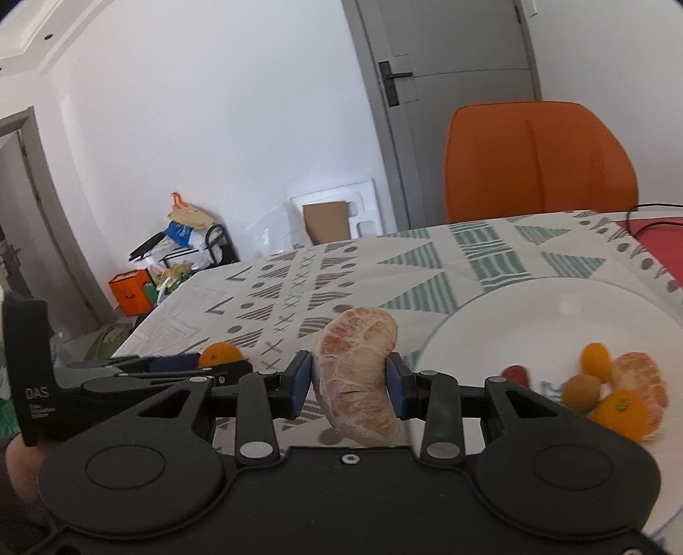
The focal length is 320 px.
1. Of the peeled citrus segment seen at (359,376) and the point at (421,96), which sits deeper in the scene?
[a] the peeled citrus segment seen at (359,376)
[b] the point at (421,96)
b
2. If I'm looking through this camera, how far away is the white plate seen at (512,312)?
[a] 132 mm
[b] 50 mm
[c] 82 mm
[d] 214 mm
d
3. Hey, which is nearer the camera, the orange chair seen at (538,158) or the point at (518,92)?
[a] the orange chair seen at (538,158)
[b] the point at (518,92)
a
